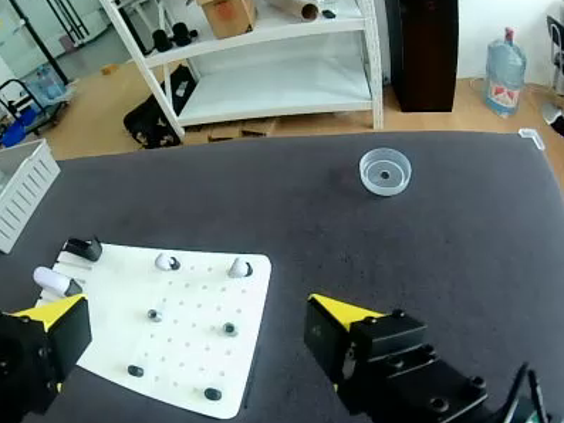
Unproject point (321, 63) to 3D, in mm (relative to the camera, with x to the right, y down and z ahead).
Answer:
(283, -887, 1672)

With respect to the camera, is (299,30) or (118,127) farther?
(118,127)

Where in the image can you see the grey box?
(3, 185)

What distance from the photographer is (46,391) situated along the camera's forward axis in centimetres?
5.3

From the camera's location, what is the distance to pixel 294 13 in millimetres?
1110

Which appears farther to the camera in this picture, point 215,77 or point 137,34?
point 137,34

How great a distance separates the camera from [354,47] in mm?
1621

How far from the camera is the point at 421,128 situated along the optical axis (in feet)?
4.695

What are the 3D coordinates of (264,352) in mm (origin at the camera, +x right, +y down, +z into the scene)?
(-9, 123, 243)

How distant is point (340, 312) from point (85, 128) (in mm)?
2872

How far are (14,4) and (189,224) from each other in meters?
4.307

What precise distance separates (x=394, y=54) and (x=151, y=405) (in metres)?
1.779

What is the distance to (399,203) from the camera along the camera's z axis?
0.312 metres

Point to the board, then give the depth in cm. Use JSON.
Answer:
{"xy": [182, 355], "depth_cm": 24.3}

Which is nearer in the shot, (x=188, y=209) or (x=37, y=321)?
(x=37, y=321)

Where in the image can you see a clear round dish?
(385, 169)

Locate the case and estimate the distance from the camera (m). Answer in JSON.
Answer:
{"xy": [54, 280], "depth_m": 0.262}

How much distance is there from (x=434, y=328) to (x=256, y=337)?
16.0 centimetres

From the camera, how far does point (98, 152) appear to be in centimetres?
190.2

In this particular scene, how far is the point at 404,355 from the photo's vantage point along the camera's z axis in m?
0.075

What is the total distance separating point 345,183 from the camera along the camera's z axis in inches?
13.45
